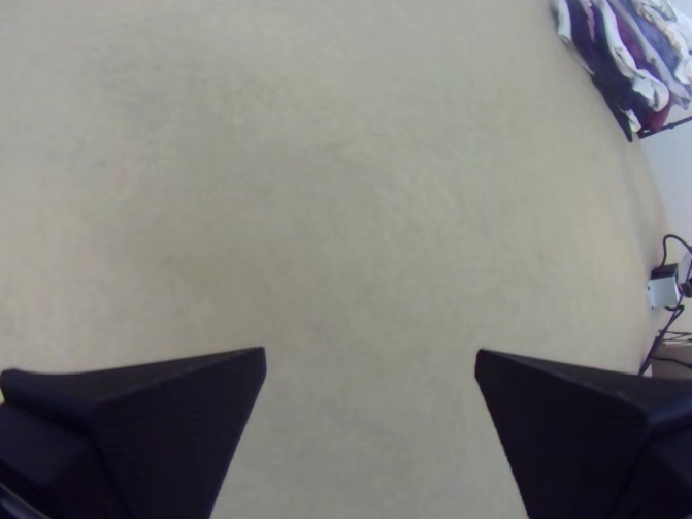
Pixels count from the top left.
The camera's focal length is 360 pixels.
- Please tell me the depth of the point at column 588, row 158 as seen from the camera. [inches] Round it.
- 17in
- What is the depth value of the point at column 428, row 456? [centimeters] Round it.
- 24cm
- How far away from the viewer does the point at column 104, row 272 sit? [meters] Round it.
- 0.18m
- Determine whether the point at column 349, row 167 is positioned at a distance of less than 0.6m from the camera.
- Yes
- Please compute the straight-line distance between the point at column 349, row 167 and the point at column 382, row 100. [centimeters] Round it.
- 8cm
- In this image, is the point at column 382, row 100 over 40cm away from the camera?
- No
